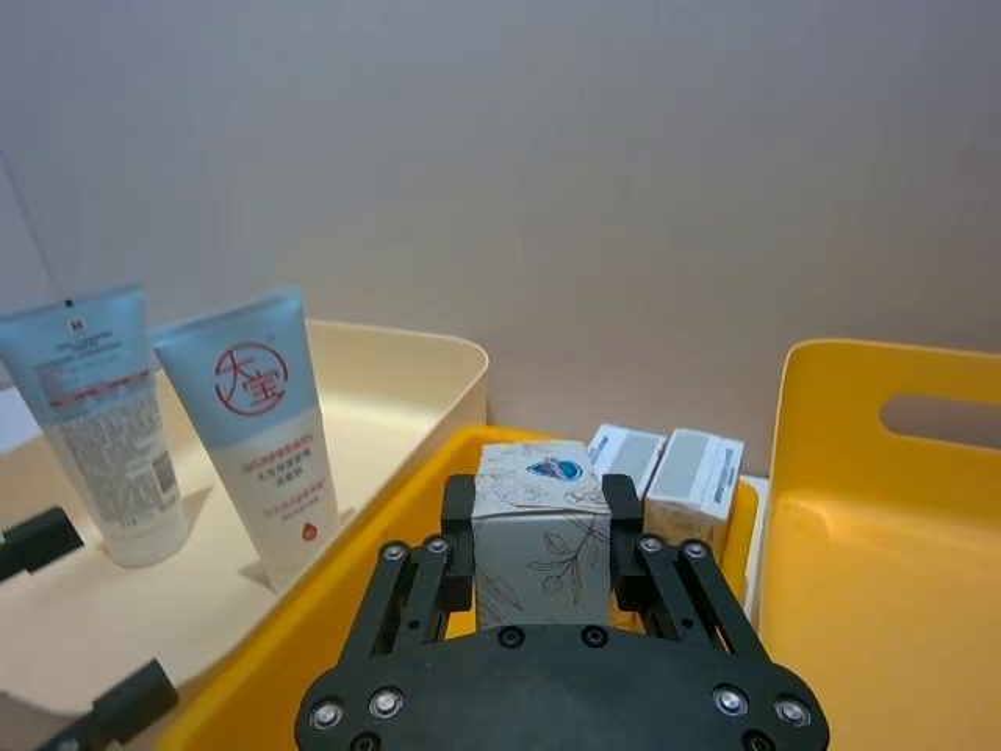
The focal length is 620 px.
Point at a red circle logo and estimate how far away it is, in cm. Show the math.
Position in the image: (252, 371)
Edges: (216, 379), (288, 379)
Span in pixels = 288 - 216 = 72 px
True span ≈ 3.6 cm
Depth = focal length · true span / span in pixels = 620 · 3.6 / 72 = 31.0 cm
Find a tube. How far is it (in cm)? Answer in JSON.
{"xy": [74, 355], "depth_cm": 34.3}
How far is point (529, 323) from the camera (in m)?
0.474
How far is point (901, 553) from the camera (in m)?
0.372
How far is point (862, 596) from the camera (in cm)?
34.6
